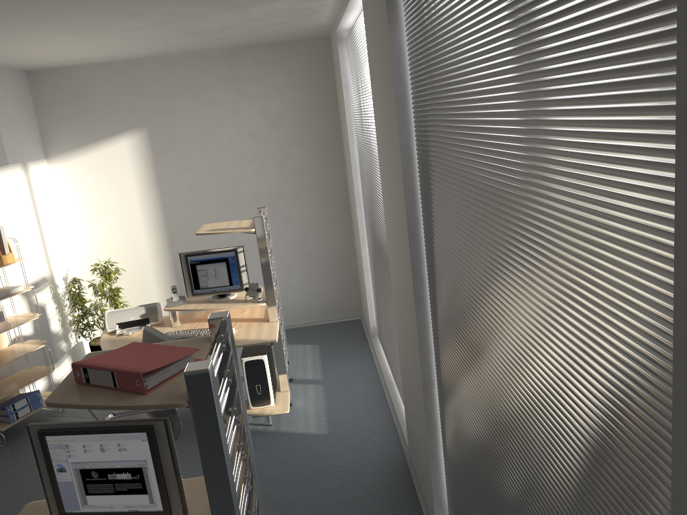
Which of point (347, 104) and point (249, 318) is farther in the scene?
point (347, 104)

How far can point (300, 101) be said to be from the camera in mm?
6065

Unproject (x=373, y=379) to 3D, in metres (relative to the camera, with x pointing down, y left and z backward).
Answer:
(1.05, -0.26, -5.08)

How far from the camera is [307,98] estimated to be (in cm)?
607

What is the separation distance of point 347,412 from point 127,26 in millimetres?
3228

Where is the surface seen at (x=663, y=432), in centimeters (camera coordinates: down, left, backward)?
(28, -51, -94)

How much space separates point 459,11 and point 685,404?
132cm

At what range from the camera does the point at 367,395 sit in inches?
189

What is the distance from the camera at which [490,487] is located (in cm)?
212

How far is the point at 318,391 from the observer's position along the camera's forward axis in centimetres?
498

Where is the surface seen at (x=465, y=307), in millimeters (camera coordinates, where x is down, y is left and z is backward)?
(180, -438, -2139)

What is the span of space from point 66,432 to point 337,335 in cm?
426

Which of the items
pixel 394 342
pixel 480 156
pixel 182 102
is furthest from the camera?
pixel 182 102

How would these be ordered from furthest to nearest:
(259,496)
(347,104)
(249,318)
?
(347,104), (249,318), (259,496)

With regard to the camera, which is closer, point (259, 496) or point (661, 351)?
point (661, 351)

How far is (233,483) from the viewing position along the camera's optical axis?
1.85 m

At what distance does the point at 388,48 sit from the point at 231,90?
370 cm

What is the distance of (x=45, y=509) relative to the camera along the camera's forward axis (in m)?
2.29

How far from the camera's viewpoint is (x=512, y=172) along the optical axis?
1462 mm

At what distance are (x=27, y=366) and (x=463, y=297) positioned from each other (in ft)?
14.8

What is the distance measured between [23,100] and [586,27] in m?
5.92

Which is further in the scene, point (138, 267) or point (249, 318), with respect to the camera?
point (138, 267)

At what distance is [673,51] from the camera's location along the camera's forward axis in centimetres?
79
